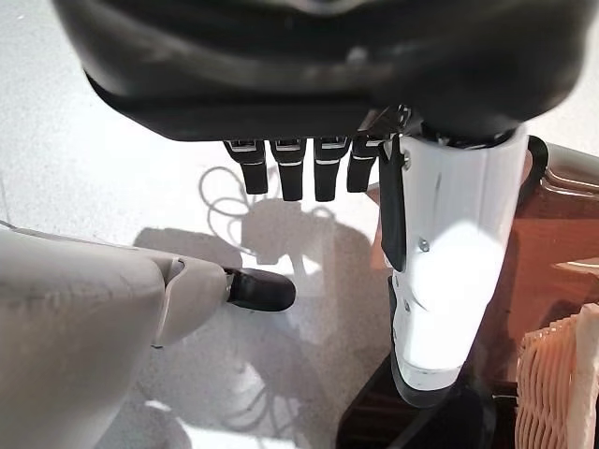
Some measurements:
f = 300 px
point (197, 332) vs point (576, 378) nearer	Point (576, 378)
